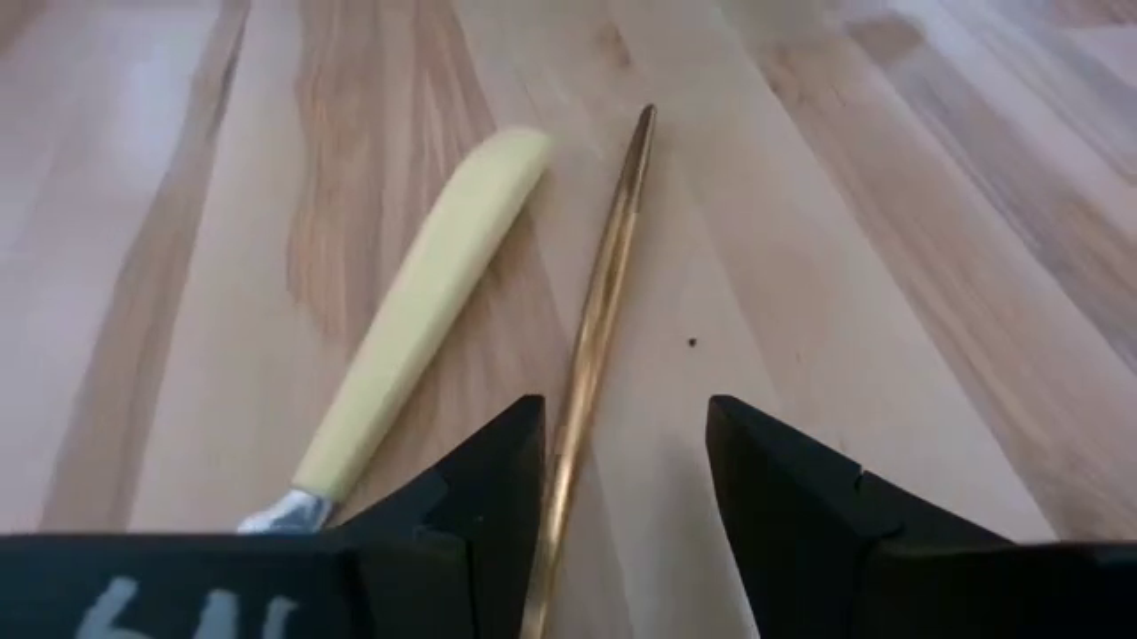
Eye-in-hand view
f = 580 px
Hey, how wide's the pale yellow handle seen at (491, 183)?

roughly 15 mm

